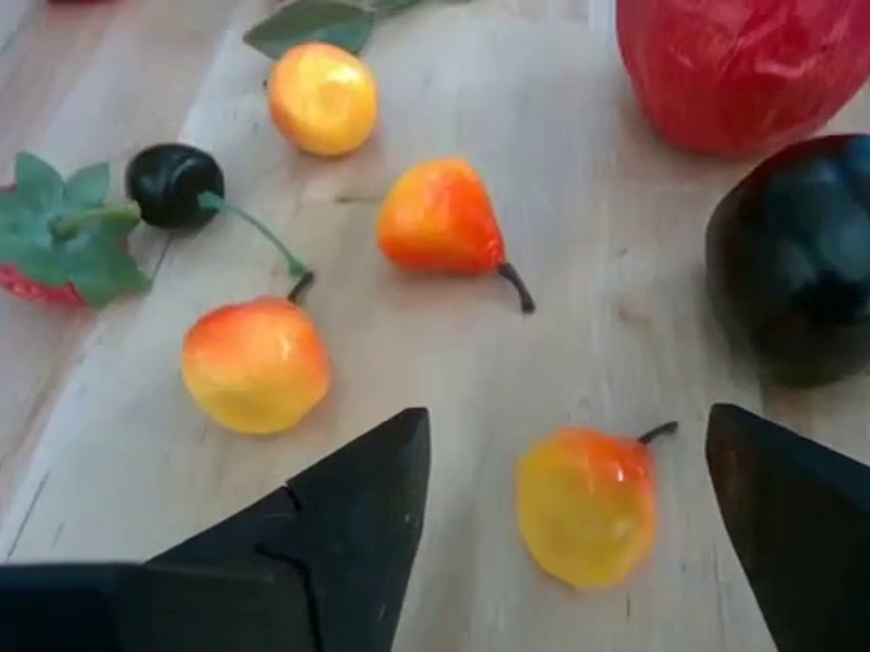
Operator: Viewed from the camera, which direction does the plum seen at <842, 254> move if it trades places with the small orange-yellow fruit seen at <585, 506>: right or left?
Robot: left
Operator: Sweeping your eyes across this photo in one direction, from which side, left or right, should you start so that the plum seen at <842, 254> is seen before the small orange-yellow fruit seen at <585, 506>?
Robot: right
Operator: If the items were listed from top to bottom as they appear in the image, would the plum seen at <842, 254> come after the small orange-yellow fruit seen at <585, 506>?
Robot: no
Operator: Cropping away the upper part of the picture bit by bit, which of the plum seen at <842, 254> or the small orange-yellow fruit seen at <585, 506> is the last to remain?
Robot: the small orange-yellow fruit
